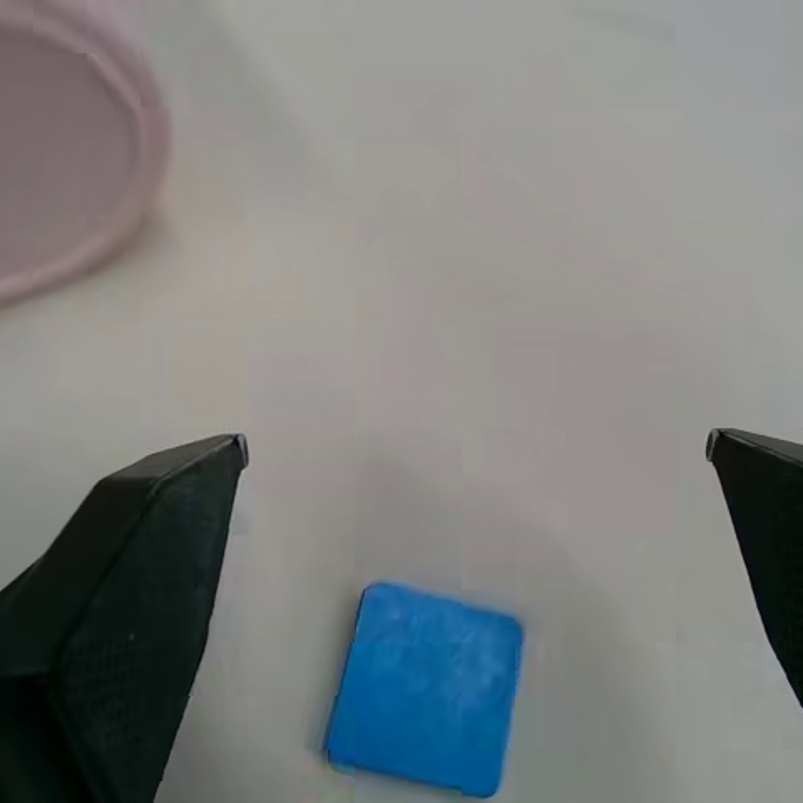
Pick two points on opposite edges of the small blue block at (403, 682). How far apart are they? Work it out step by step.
Physical size ≈ 2.9 cm
Opposite edges: (343, 669), (514, 708)
Apparent size = √((514 - 343)² + (708 - 669)²) = 175 px
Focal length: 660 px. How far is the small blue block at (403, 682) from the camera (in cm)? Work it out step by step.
Depth = focal length × physical size / apparent size = 660 × 2.9 / 175 = 10.9 cm
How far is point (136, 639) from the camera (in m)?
0.066
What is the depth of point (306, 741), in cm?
10.7
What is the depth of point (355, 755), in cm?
10.4
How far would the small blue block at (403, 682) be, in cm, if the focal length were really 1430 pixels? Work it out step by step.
Depth = focal length × physical size / apparent size = 1430 × 2.9 / 175 = 23.7 cm
